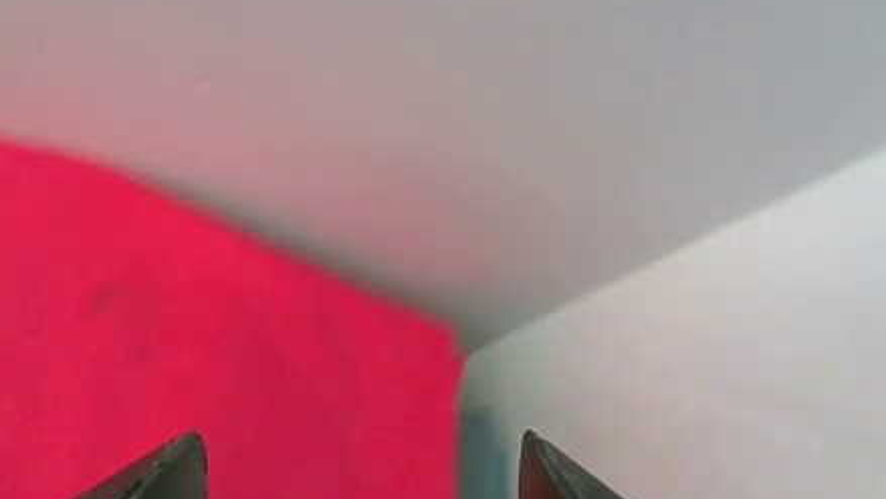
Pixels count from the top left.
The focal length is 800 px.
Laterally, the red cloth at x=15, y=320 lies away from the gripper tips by 5in left.
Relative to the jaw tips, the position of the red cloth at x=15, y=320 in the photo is higher.
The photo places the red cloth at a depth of 10in.
